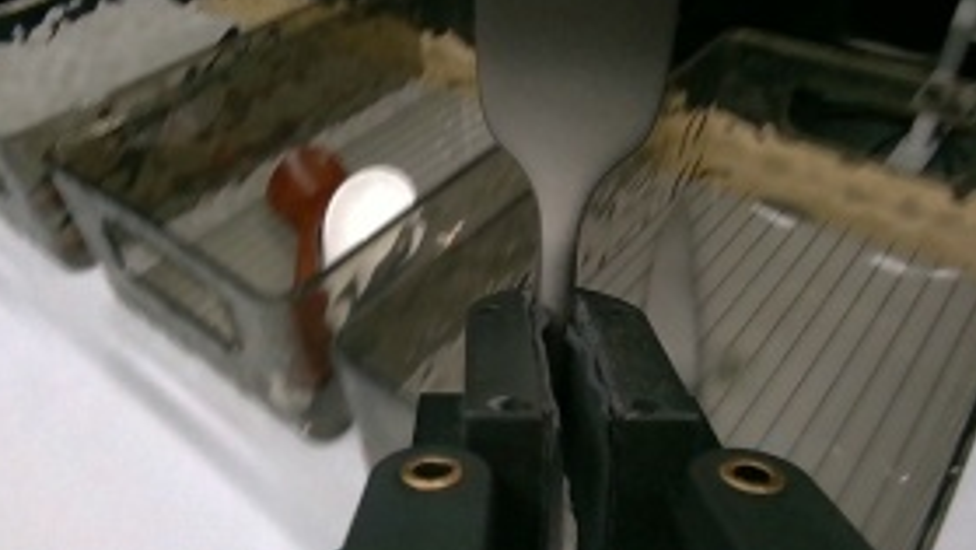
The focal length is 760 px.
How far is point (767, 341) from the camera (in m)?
0.31
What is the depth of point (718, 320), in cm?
32.2
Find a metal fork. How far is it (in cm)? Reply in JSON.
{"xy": [582, 40], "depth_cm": 9.3}
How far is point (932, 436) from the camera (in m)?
0.27
